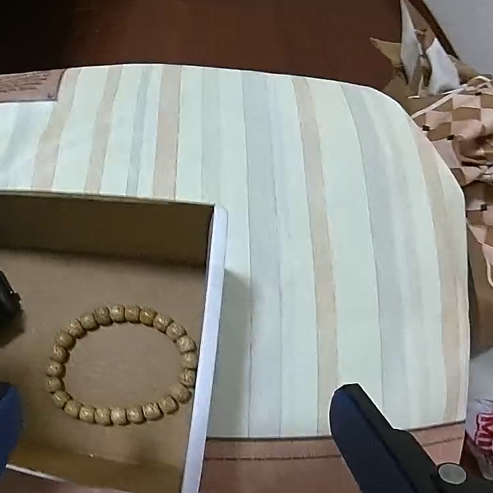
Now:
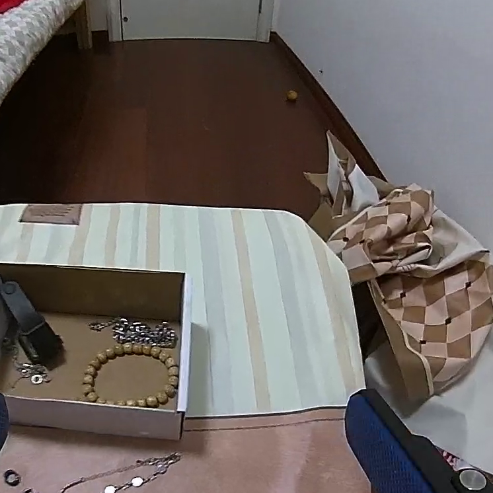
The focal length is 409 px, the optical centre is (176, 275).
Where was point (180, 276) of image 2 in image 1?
[206, 209]
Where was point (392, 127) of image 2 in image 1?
[471, 5]
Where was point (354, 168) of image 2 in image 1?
[433, 43]
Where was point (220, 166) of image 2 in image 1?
[266, 23]
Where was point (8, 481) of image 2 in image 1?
out of view
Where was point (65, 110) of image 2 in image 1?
out of view
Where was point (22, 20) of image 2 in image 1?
out of view
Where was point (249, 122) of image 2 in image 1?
out of view
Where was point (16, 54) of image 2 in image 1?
out of view
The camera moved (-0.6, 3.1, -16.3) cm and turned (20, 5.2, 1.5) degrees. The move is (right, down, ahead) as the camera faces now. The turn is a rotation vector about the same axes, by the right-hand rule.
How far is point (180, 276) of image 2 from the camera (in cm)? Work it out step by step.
Same point in image 1: (206, 209)
Lens distortion: small
Without the rotation = (206, 209) rotated by (-20, -5.2, -1.5) degrees = (169, 353)
Parallax in y = 353 − 276 = 77 px
Pixels from centre = 353 − 275 = 78 px
Depth = (focal length × move down − pixels from centre × move ahead) / parallax = (409 × 3.1 − 78 × (-16.3)) / 77 = (1267.9 − (-1271.4)) / 77 = 2539.3 / 77 = 33.0 cm
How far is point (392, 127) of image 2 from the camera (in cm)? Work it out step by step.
Same point in image 1: (471, 5)
Lens distortion: too large to triangulate
Depth ≈ 106.3 cm
